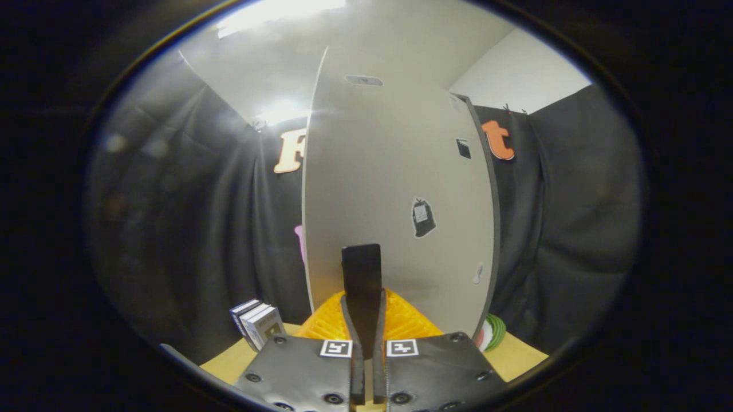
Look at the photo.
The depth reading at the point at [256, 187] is thirty inches.
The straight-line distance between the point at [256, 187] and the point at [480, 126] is thirty-five inches.
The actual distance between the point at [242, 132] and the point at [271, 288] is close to thirty-five inches.
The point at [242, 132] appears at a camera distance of twenty-eight inches.
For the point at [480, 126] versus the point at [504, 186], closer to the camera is the point at [480, 126].
